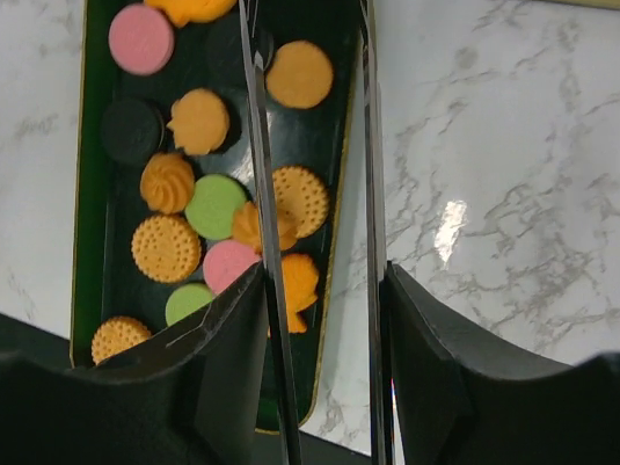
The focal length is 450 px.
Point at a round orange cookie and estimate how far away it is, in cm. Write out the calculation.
Position in the image: (166, 247)
Endpoints: (131, 249), (199, 249)
Apparent size = 199 - 131 = 68 px
Physical size ≈ 4.9 cm
Distance from the camera = focal length · physical size / apparent size = 450 · 4.9 / 68 = 32.4 cm
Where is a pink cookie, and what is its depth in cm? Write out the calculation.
Position in the image: (140, 35)
Endpoints: (141, 4), (141, 74)
Apparent size = 74 - 4 = 70 px
Physical size ≈ 4.6 cm
Distance from the camera = focal length · physical size / apparent size = 450 · 4.6 / 70 = 29.6 cm
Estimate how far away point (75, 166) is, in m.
0.332
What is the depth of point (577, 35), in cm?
27.2
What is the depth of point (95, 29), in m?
0.299
